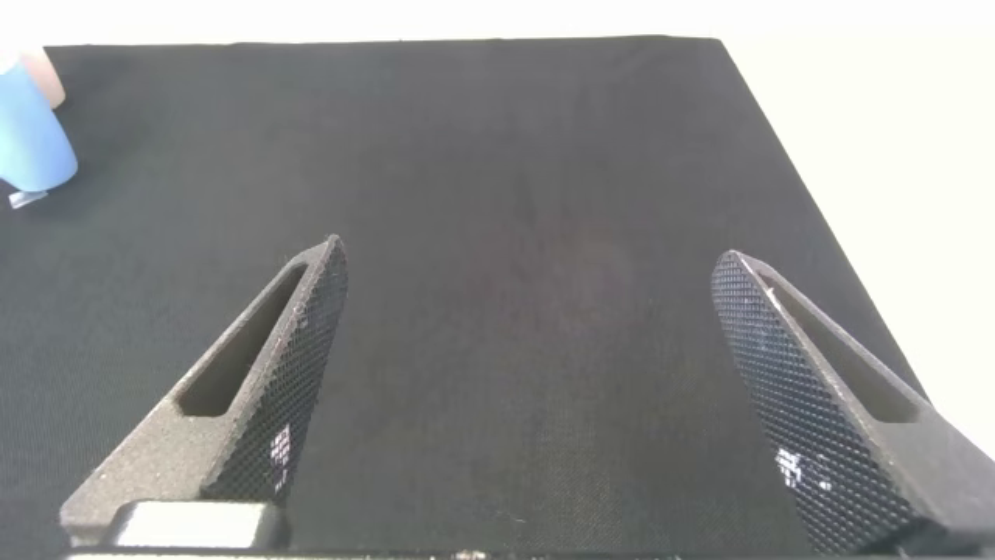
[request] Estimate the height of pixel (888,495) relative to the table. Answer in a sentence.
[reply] Its height is 0.204 m.
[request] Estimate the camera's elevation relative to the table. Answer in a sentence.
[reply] The camera is at 0.280 m.
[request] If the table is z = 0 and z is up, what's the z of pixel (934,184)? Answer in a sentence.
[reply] It's 0.000 m up.
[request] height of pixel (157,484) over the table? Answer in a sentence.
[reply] Its height is 0.207 m.
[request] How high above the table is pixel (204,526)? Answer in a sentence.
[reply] Its height is 0.209 m.
